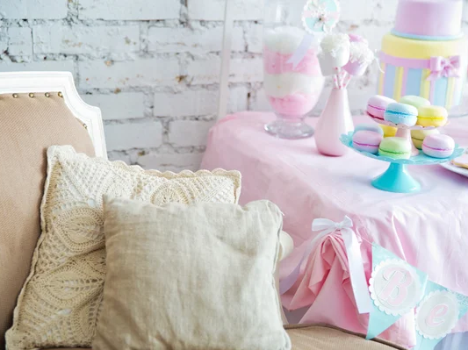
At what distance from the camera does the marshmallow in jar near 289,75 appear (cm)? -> roughly 210.6 centimeters
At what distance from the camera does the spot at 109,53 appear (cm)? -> roughly 218.8 centimeters
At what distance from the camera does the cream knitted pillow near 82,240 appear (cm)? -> roughly 173.7 centimeters
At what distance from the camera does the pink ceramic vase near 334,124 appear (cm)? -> roughly 202.1 centimeters
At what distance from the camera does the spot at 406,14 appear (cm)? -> roughly 211.4 centimeters
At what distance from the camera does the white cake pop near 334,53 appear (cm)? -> roughly 194.1 centimeters
